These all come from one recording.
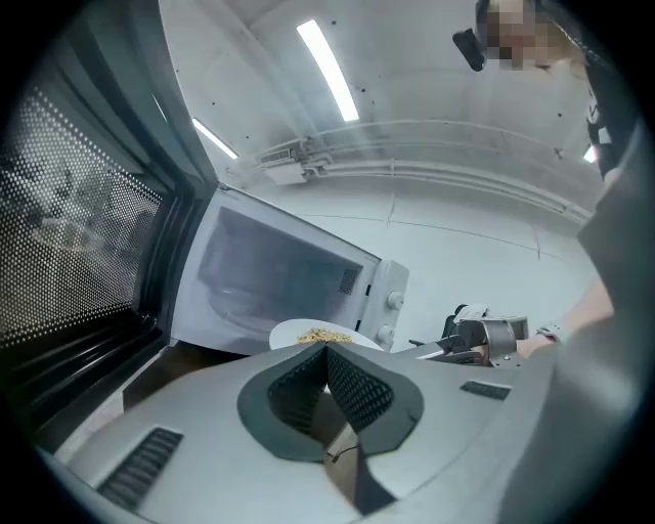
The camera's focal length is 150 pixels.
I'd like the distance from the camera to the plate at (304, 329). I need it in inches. ~7.9 inches
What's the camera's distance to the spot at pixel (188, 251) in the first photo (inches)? ~6.3 inches
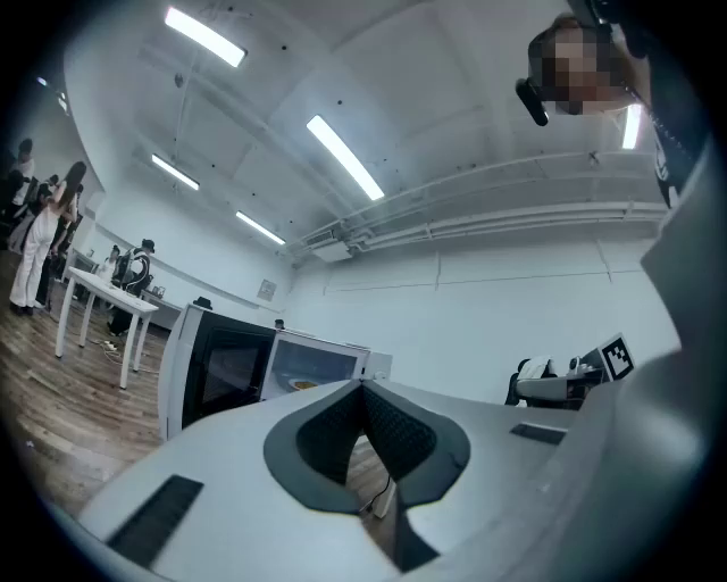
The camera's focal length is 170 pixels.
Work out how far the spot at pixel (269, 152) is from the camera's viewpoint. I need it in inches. ~77.8 inches
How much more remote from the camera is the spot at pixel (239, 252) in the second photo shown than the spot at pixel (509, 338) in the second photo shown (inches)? ~86.4 inches
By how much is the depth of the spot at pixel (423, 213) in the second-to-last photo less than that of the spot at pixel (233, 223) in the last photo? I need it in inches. 59.8 inches
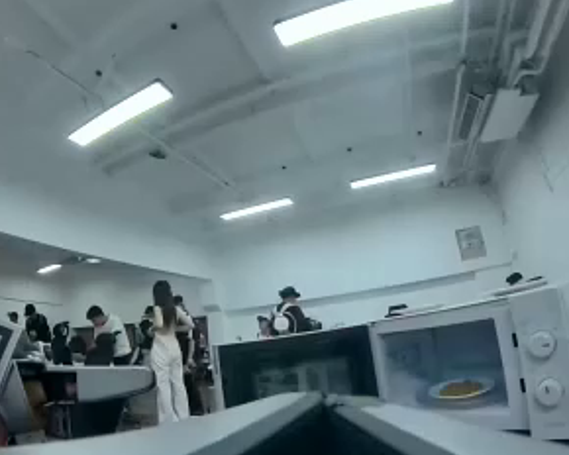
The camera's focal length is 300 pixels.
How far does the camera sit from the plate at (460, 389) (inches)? ~21.1 inches
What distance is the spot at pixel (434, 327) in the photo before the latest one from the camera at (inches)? ~86.8 inches
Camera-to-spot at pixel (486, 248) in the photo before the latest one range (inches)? ~85.7 inches
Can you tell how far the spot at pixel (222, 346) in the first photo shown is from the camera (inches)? ~7.4 inches
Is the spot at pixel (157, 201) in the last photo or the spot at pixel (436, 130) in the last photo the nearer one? the spot at pixel (436, 130) in the last photo
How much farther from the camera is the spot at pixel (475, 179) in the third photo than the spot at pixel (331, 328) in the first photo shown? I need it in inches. 166.1 inches
